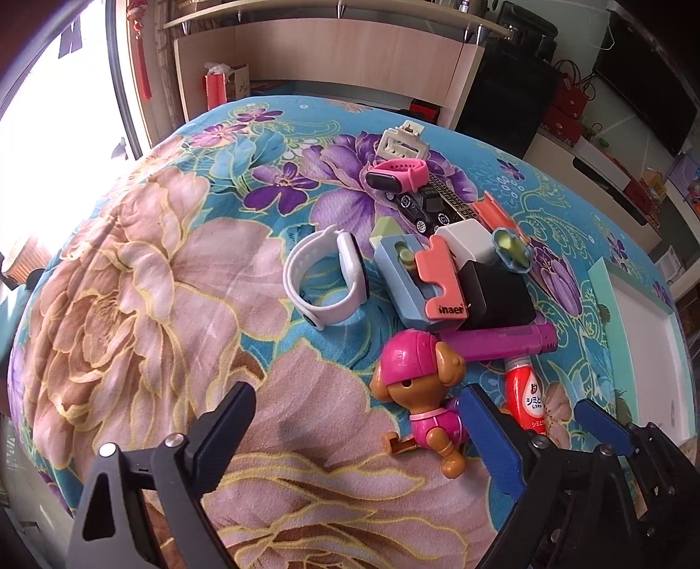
A straight line from the surface at x=347, y=218 to the surface at x=463, y=384 would be 148 millimetres long.
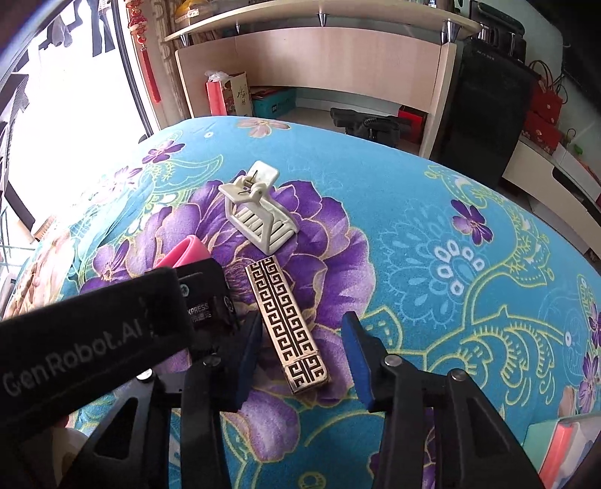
A straight line from the surface at x=340, y=96 to the surface at x=460, y=347 would be 1561 millimetres long.
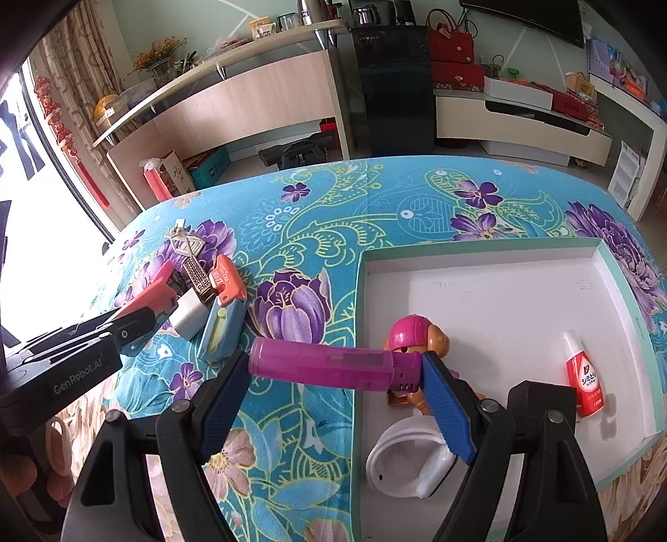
A straight line from the surface at x=437, y=122 to the surface at x=497, y=181 would be 1001 millimetres long.
